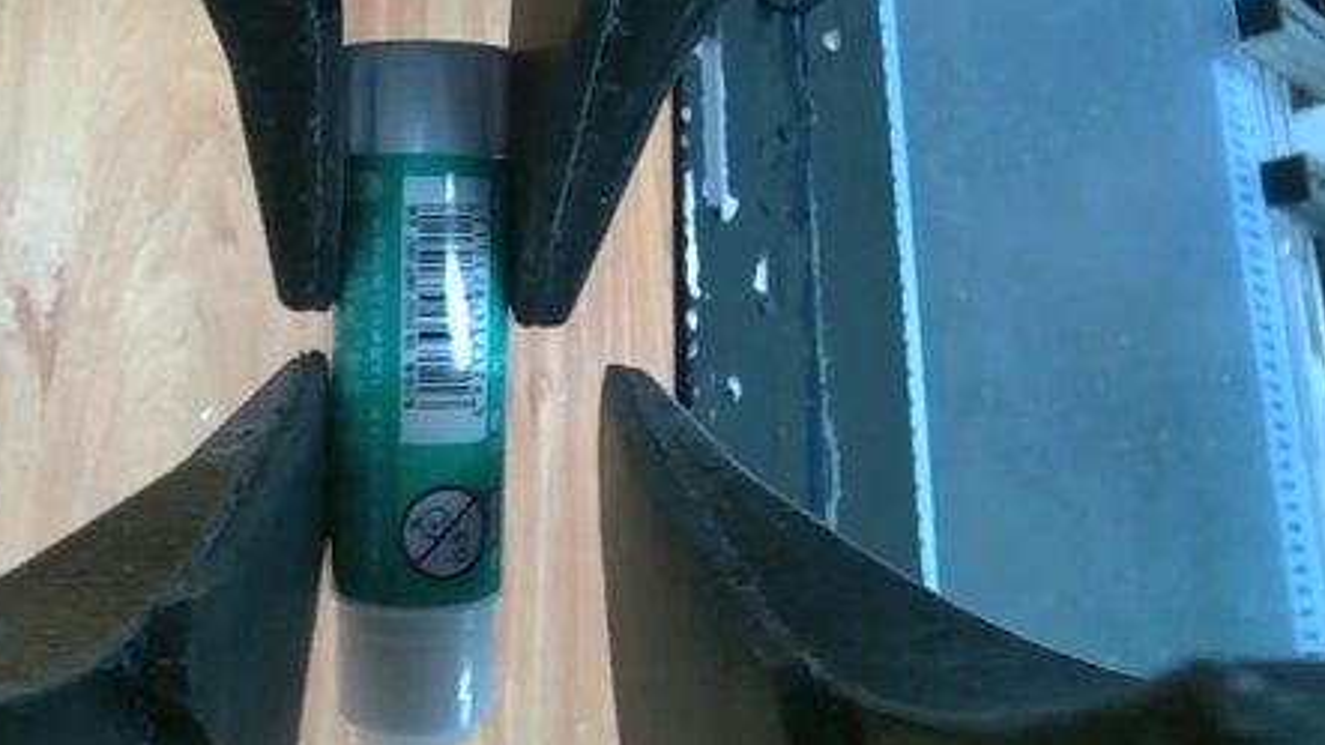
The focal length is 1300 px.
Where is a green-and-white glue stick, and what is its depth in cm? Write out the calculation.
Position in the image: (423, 291)
Endpoints: (337, 398), (504, 400)
Apparent size = √((504 - 337)² + (400 - 398)²) = 167 px
Actual size ≈ 1.8 cm
Distance from the camera = focal length × actual size / apparent size = 1300 × 1.8 / 167 = 14.0 cm
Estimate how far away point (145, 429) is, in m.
0.293
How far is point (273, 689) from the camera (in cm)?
10.5
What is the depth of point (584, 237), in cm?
13.2
